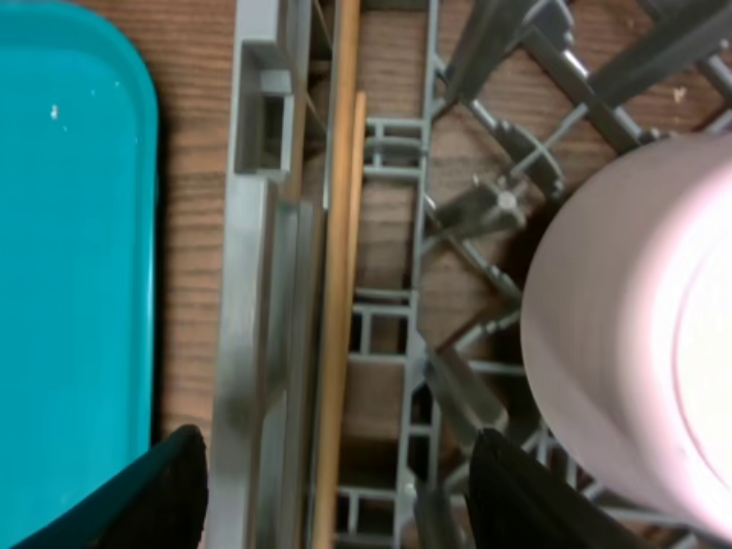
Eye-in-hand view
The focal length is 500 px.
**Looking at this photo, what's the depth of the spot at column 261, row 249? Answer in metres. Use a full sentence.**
The spot at column 261, row 249 has a depth from the camera of 0.105 metres.

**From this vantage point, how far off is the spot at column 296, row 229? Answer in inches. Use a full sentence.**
From the lens, the spot at column 296, row 229 is about 5.5 inches away.

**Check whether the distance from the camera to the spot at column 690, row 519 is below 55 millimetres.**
no

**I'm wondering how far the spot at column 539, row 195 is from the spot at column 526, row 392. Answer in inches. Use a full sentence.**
distance from the spot at column 526, row 392 to the spot at column 539, row 195 is roughly 3.0 inches

